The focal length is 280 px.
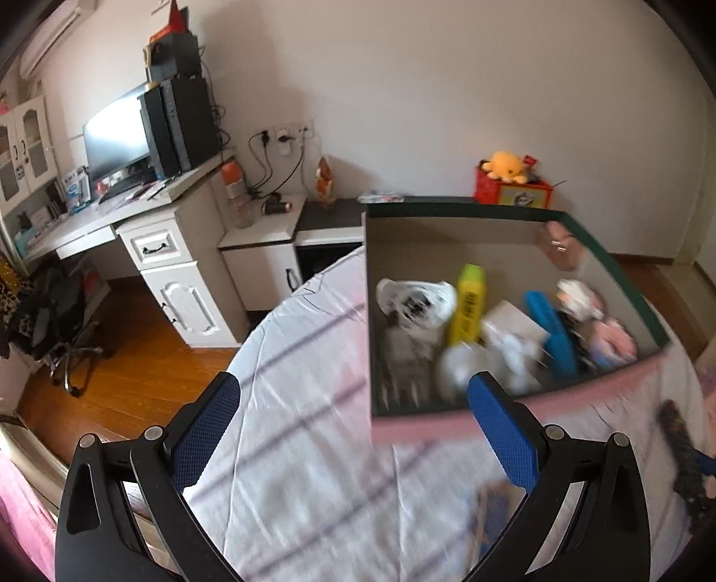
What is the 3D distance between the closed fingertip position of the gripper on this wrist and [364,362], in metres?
0.08

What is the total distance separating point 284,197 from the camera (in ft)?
3.84

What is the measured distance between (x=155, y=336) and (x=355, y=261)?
54.91 inches

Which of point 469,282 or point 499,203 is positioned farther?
point 499,203

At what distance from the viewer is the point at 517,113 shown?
0.89 metres

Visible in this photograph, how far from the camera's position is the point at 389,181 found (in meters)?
1.16

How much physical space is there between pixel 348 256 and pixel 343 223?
2.467ft

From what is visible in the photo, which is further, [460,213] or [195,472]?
[460,213]

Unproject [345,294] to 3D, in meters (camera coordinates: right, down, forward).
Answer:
(-0.006, 0.001, 0.269)

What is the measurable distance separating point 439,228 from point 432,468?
25.3 cm

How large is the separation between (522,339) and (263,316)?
117.0 centimetres

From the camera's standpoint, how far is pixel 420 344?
0.18m

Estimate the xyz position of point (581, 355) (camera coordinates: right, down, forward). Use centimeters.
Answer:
(19.7, 5.3, 17.0)

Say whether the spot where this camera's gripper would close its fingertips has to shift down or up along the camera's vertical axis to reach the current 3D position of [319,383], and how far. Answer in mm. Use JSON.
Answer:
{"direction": "down", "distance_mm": 32}

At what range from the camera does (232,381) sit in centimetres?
9.8

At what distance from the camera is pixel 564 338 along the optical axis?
0.18 metres

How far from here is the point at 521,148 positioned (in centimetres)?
100.1

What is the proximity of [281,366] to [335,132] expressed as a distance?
1.09 m

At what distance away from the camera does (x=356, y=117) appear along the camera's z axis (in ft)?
3.19

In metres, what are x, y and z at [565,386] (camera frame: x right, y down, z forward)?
(0.127, 0.055, 0.120)

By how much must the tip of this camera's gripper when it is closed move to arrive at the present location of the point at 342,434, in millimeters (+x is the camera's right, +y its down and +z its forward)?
(-6, 58, 36)

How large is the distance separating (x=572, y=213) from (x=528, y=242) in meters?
1.45

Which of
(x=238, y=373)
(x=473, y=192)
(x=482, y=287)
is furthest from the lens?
(x=473, y=192)

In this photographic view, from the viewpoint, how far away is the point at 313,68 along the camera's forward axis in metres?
0.82

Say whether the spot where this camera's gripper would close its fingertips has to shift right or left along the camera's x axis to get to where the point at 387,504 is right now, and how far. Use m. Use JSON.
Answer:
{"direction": "right", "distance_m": 0.022}

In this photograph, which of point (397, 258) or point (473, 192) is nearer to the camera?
point (397, 258)

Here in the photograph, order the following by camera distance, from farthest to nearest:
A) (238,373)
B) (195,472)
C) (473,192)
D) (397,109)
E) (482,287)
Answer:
(473,192), (397,109), (482,287), (238,373), (195,472)
